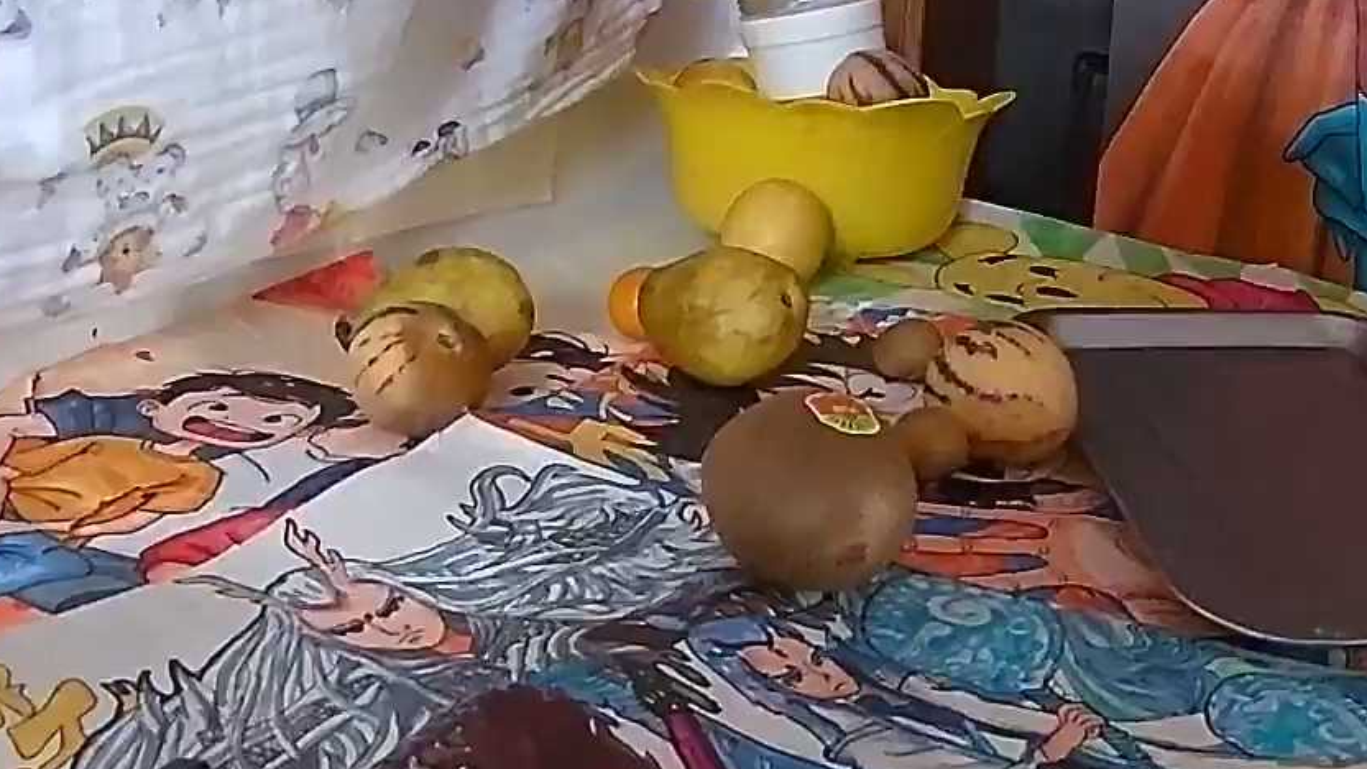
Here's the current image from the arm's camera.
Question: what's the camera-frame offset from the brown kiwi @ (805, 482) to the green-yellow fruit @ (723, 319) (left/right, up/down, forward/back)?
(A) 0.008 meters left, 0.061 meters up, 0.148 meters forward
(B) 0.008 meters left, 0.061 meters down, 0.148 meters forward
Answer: A

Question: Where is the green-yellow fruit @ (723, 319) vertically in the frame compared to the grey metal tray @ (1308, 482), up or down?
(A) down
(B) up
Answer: B

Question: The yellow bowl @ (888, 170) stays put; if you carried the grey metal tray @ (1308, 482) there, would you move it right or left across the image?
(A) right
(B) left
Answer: B

